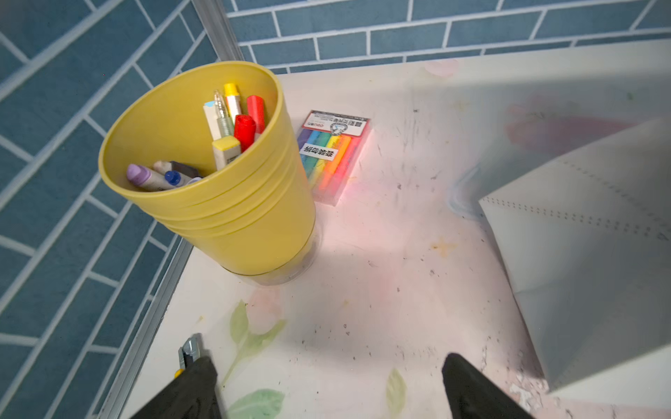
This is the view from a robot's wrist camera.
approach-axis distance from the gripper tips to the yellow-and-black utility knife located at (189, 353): 9 cm
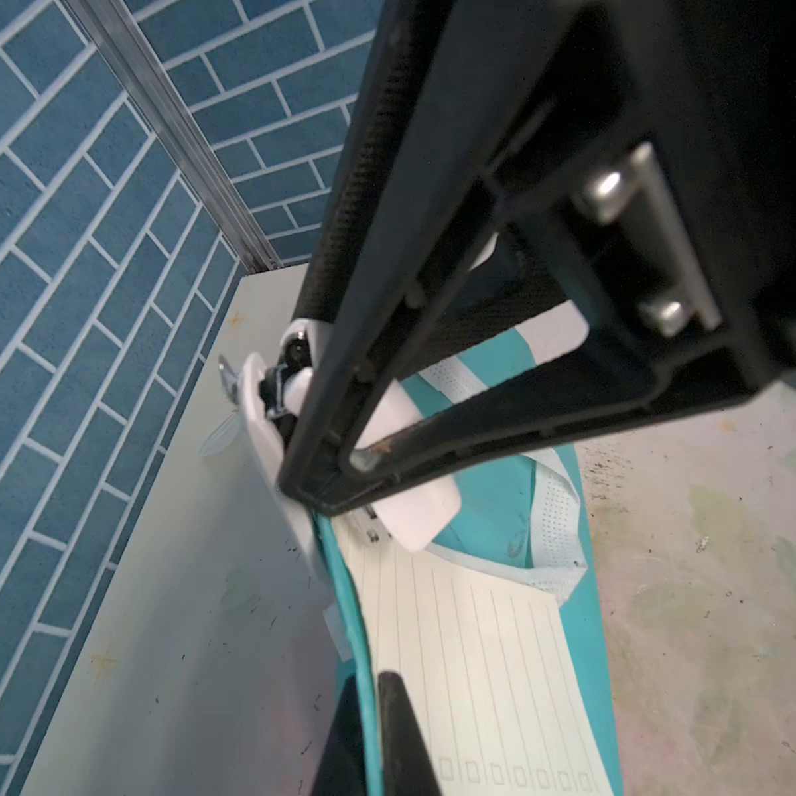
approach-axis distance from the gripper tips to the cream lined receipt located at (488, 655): 3 cm
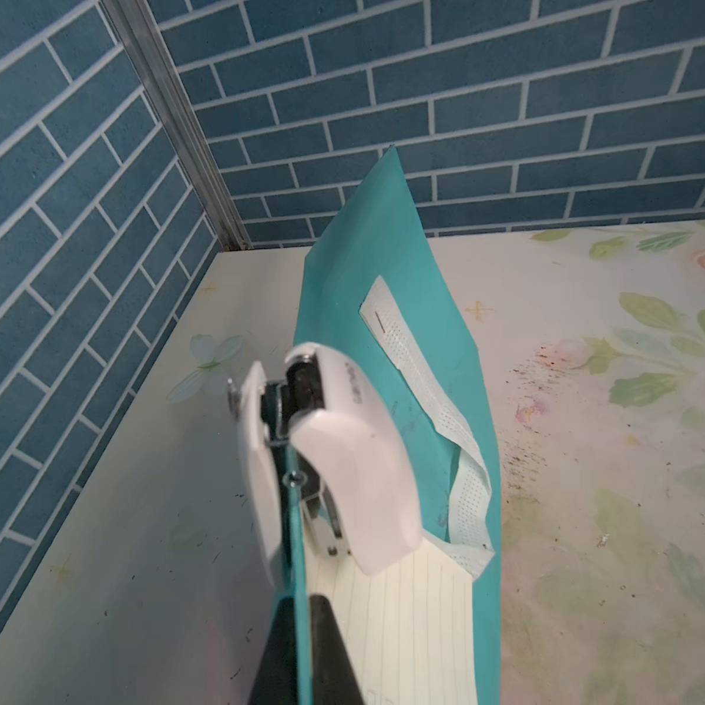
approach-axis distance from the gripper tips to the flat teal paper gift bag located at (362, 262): 12 cm
